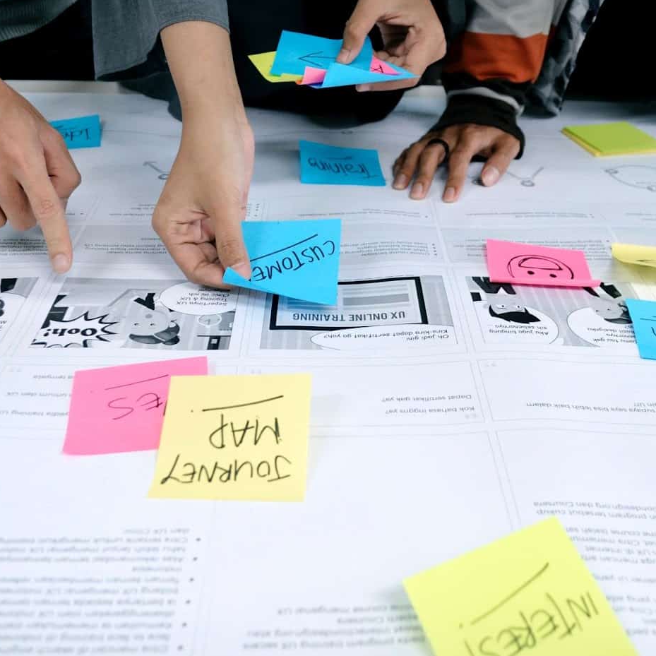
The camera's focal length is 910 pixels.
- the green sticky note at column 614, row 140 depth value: 78.6 centimetres
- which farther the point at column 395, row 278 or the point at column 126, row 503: The point at column 395, row 278
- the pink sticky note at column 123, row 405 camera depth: 47.3 centimetres
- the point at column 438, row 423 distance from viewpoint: 47.2 centimetres
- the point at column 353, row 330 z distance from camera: 53.5 centimetres
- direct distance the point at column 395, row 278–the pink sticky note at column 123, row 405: 19.2 centimetres
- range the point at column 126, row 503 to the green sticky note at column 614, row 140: 53.2 centimetres
